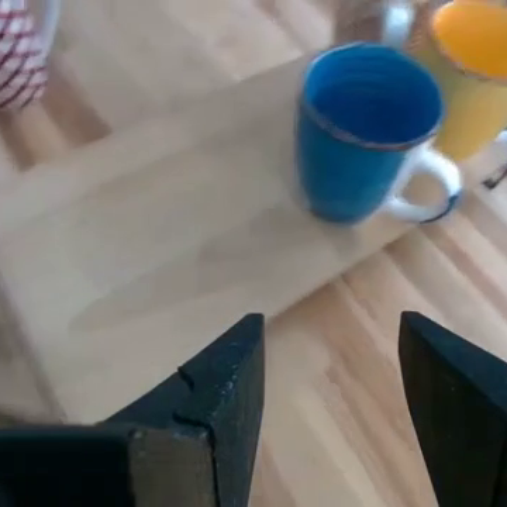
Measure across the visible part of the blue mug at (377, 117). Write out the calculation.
Physical size ≈ 10.3 cm
Endpoints: (376, 44), (379, 208)
Size in the image = sqrt((379 - 376)^2 + (208 - 44)^2) = 164 px
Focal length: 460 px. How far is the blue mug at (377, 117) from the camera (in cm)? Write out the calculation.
Depth = focal length * physical size / size in the image = 460 * 10.3 / 164 = 28.9 cm
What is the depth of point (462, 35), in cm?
32.9
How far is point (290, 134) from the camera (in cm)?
38.5
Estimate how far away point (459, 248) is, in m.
0.401
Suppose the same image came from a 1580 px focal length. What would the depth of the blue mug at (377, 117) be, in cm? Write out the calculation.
Depth = focal length * physical size / size in the image = 1580 * 10.3 / 164 = 99.2 cm
